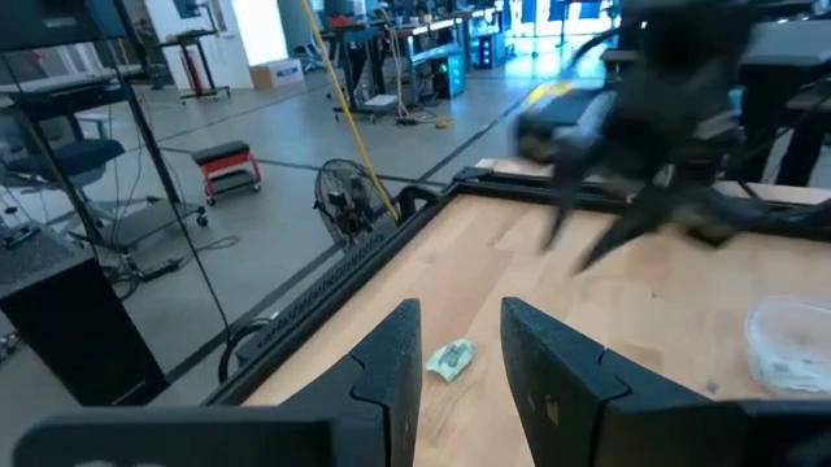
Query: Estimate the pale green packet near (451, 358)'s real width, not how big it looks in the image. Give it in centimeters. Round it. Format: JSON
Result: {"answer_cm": 3}
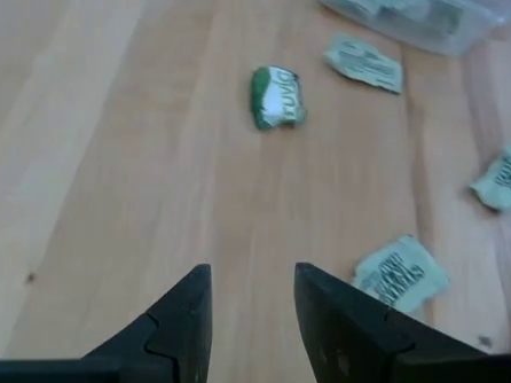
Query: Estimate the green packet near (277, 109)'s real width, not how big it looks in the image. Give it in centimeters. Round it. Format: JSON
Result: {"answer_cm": 3}
